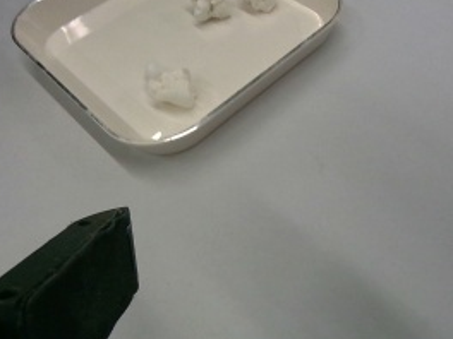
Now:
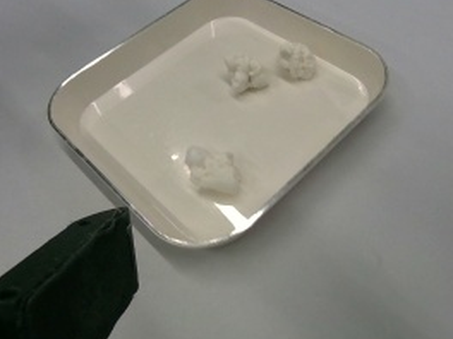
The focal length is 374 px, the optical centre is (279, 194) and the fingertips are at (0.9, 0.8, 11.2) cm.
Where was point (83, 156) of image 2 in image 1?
[43, 68]
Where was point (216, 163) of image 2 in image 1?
[172, 77]
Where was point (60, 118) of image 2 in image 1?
[24, 35]
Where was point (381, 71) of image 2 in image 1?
out of view
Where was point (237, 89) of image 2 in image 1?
[199, 18]
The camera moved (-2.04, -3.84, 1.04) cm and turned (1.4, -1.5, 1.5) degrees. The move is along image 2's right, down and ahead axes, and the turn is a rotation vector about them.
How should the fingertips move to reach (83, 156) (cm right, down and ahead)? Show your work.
Same point in image 1: (43, 68)
Lens distortion: small
With the camera's turn undone = (43, 68) rotated by (-1.4, 1.5, -1.5) degrees = (55, 86)
Parallax in y = 86 - 156 = -70 px
Pixels from centre = 86 - 194 = -108 px
Depth = (focal length * move down - pixels from centre * move ahead) / parallax = (374 * (-3.84) - (-108) * 1.04) / (-70) = (-1436.16 - (-112.32)) / (-70) = -1323.84 / (-70) = 18.9 cm
Right of the camera = (x - centre x) * depth / focal length = (83 - 279) * 18.9 / 374 = -9.9 cm
Down from the camera = (y - centre y) * depth / focal length = (156 - 194) * 18.9 / 374 = -1.9 cm
From the fingertips = (right, down, depth) - fingertips = (-9.9, -1.9, 18.9) - (0.9, 0.8, 11.2) = (-10.8, -2.7, 7.7) cm
Is that point where the fingertips would close? no
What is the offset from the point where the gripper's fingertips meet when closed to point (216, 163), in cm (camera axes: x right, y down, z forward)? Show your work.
Same point in image 1: (172, 77)
Lens distortion: small
With the camera's turn undone = (172, 77) rotated by (-1.4, 1.5, -1.5) degrees = (180, 90)
Parallax in y = 90 - 163 = -73 px
Pixels from centre = 90 - 194 = -104 px
Depth = (focal length * move down - pixels from centre * move ahead) / parallax = (374 * (-3.84) - (-104) * 1.04) / (-73) = (-1436.16 - (-108.16)) / (-73) = -1328 / (-73) = 18.2 cm
Right of the camera = (x - centre x) * depth / focal length = (216 - 279) * 18.2 / 374 = -3.1 cm
Down from the camera = (y - centre y) * depth / focal length = (163 - 194) * 18.2 / 374 = -1.5 cm
From the fingertips = (right, down, depth) - fingertips = (-3.1, -1.5, 18.2) - (0.9, 0.8, 11.2) = (-4.0, -2.3, 7.0) cm
Is that point where the fingertips would close? no
